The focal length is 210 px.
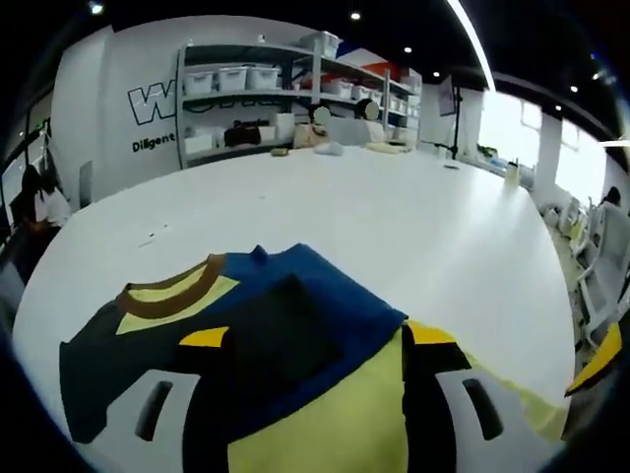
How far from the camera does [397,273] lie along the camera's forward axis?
0.730 ft

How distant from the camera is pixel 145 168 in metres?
1.629

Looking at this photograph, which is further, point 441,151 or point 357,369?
point 441,151

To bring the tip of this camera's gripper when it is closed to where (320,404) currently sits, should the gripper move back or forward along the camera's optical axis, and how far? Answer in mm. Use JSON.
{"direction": "back", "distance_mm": 19}

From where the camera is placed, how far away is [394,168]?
28.17 inches

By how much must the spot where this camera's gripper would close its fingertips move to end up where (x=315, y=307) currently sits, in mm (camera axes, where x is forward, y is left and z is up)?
(45, 1, -9)

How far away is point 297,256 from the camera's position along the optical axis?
223 millimetres

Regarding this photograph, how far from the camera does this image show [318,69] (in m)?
1.860

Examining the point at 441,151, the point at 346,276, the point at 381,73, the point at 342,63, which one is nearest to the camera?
the point at 346,276

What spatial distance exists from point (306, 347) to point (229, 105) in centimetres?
275.4

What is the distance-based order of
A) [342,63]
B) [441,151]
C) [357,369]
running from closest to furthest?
[357,369], [441,151], [342,63]

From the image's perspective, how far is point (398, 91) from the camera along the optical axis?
331.4 cm

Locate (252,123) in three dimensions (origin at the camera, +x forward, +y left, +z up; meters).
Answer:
(2.342, 0.874, 1.466)

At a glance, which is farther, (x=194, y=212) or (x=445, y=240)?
(x=194, y=212)

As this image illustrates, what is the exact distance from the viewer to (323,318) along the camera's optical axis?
162mm

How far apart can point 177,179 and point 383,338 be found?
2.457ft

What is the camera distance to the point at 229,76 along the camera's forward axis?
138.6cm

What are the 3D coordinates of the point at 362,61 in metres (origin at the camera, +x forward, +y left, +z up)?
(2.896, -0.821, 3.336)

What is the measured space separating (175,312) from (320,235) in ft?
0.676

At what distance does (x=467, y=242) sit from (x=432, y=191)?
269mm

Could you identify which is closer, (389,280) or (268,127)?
(389,280)

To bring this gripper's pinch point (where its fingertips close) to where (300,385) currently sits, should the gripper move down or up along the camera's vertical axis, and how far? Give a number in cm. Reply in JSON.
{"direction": "down", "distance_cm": 4.9}

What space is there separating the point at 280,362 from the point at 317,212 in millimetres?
262

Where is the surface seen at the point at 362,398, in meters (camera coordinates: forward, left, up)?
(0.108, -0.029, -0.109)

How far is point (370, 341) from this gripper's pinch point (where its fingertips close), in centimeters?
5.5

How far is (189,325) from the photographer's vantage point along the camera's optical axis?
14.4 centimetres

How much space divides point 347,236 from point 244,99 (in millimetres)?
2412
